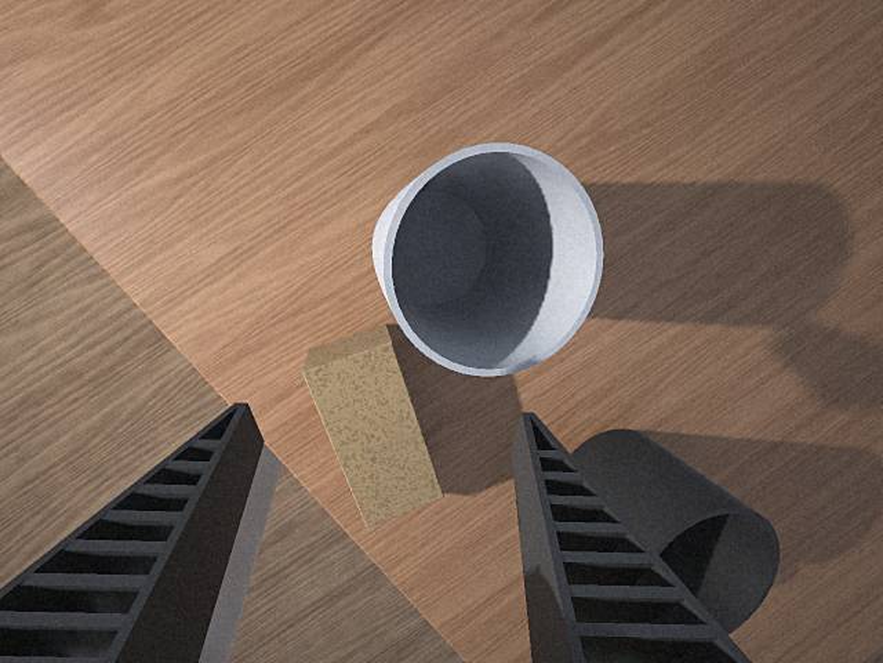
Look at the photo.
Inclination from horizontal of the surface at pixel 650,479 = 90°
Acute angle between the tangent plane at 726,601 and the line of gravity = 0°
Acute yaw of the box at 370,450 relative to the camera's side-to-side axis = 74°
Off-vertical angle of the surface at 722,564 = 0°
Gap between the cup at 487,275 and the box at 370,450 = 1.7 centimeters
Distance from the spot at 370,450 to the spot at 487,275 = 12.6 centimeters
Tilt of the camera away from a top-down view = 18°
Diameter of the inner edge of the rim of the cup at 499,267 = 7.6 centimeters
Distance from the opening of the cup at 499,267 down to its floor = 12.4 centimeters
